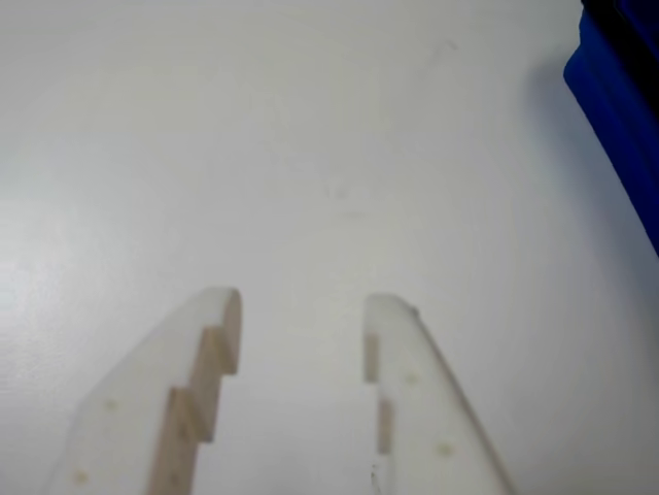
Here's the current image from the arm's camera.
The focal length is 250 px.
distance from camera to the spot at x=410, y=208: 268 millimeters
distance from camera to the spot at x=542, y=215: 271 millimeters
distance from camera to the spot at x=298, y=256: 258 millimeters
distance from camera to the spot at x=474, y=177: 275 millimeters
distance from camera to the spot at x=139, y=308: 248 millimeters
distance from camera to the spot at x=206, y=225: 262 millimeters
